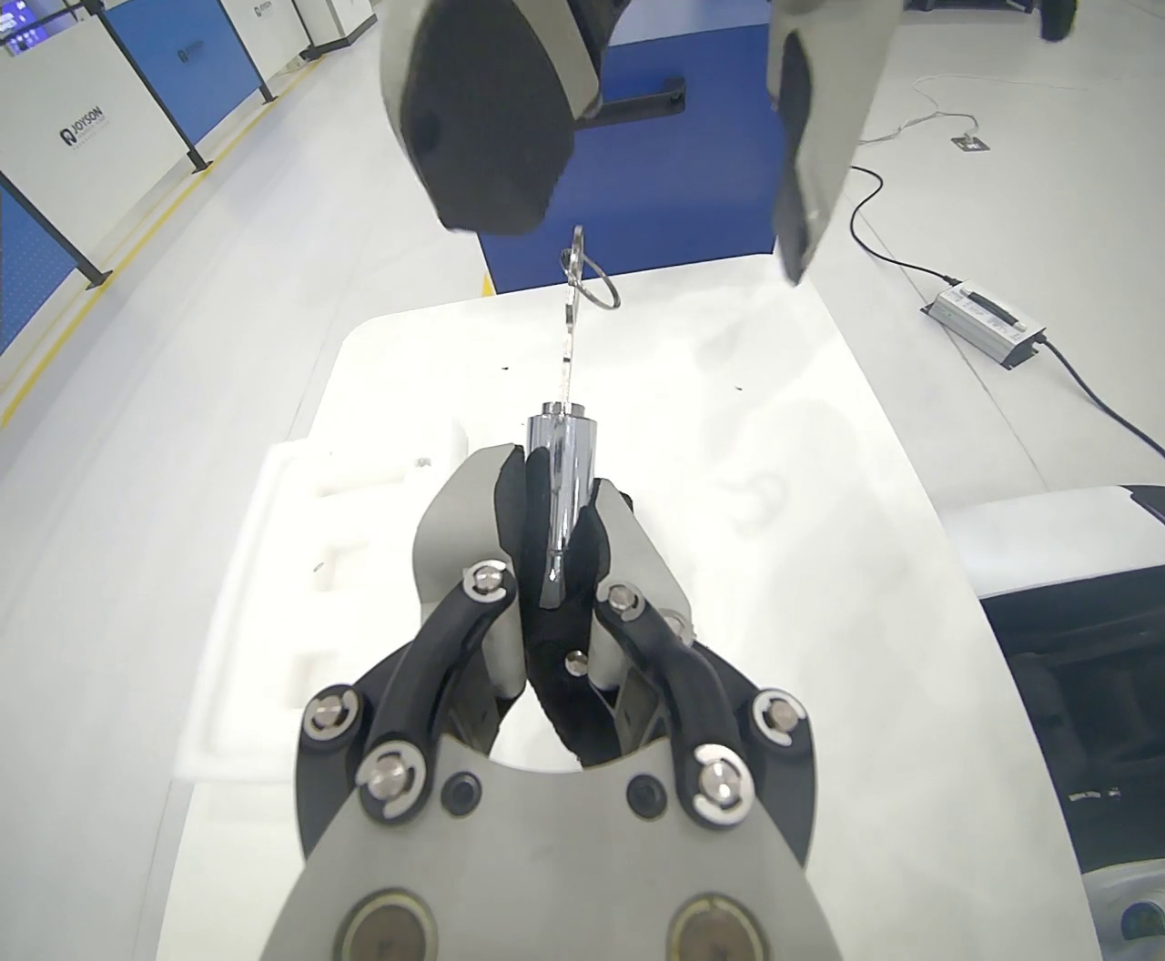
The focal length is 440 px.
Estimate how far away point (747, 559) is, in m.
0.341
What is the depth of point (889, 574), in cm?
31.5
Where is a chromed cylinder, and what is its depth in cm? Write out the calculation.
Position in the image: (568, 439)
Edges: (562, 405), (562, 601)
Apparent size = 601 - 405 = 196 px
Real size ~ 5.1 cm
Depth = focal length * real size / apparent size = 440 * 5.1 / 196 = 11.4 cm
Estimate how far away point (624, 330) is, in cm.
50.3
